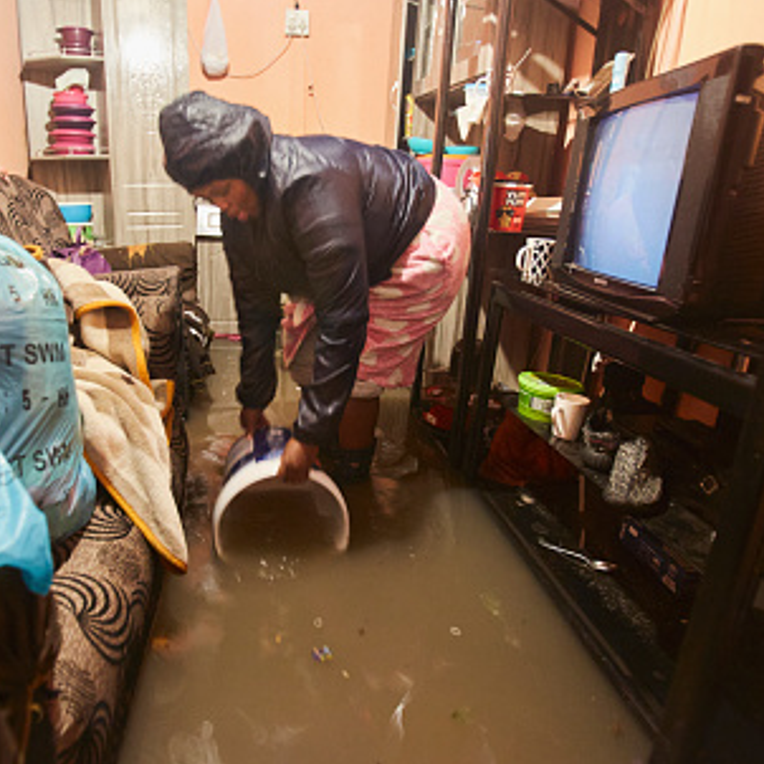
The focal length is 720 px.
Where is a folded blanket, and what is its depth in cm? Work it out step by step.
Position in the image: (122, 408)
Edge pixels: (82, 269), (173, 567)
Span in the image = √((173 - 82)² + (567 - 269)²) = 312 px
Actual span ≈ 63.0 cm
Depth = focal length × actual span / span in the image = 720 × 63.0 / 312 = 145.4 cm
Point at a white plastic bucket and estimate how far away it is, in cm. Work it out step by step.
Position in the image: (274, 502)
Edge pixels: (226, 476), (347, 542)
Span in the image = √((347 - 226)² + (542 - 476)²) = 138 px
Actual span ≈ 35.6 cm
Depth = focal length × actual span / span in the image = 720 × 35.6 / 138 = 185.7 cm
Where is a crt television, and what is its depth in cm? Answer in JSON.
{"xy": [684, 193], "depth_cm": 126.9}
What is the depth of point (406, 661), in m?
1.427
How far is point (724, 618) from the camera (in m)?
1.075
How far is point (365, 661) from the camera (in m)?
1.425
